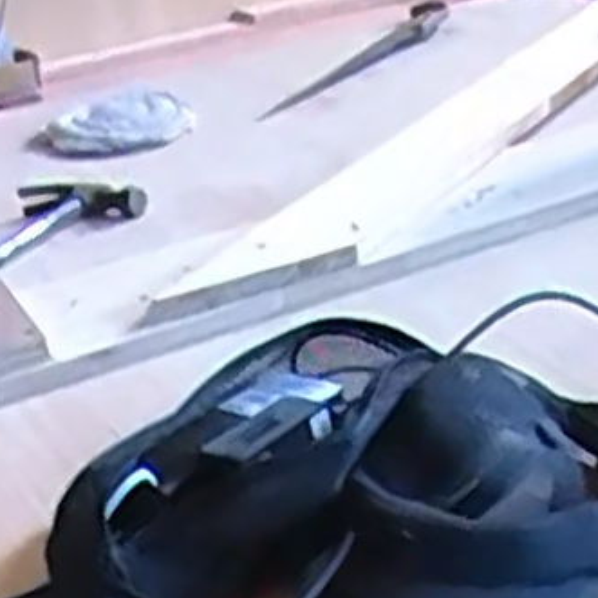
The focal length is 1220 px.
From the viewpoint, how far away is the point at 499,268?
1022 millimetres

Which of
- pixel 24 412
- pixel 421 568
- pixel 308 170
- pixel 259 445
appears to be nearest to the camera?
pixel 421 568

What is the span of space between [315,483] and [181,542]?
0.265 feet

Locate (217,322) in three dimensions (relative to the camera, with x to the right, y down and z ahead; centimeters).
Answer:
(-6.2, 1.8, 92.4)

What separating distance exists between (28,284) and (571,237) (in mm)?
460

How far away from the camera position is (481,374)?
0.670 metres

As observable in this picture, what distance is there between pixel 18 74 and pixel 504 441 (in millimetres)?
1758

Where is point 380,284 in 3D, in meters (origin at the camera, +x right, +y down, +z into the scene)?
(0.065, -0.011, 0.985)

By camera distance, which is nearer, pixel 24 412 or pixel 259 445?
pixel 259 445

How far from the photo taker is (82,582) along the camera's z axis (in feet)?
1.965

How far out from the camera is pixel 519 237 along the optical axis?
102.3 centimetres

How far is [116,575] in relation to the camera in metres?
0.599

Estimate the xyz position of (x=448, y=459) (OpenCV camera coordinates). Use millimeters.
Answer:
(81, 87, 661)

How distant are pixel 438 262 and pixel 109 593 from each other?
52.7cm

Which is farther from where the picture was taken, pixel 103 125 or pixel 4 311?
pixel 103 125

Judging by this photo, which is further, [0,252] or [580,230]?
[0,252]

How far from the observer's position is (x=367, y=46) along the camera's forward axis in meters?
1.717

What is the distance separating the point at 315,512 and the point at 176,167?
99.0 cm

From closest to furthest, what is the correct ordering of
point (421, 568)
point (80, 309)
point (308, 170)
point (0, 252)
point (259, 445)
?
point (421, 568)
point (259, 445)
point (80, 309)
point (0, 252)
point (308, 170)

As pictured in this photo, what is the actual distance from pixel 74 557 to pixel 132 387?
0.916 feet

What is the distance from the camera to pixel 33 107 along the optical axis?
2178 mm

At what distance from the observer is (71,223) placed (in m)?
1.191

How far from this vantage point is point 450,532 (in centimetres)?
57.9
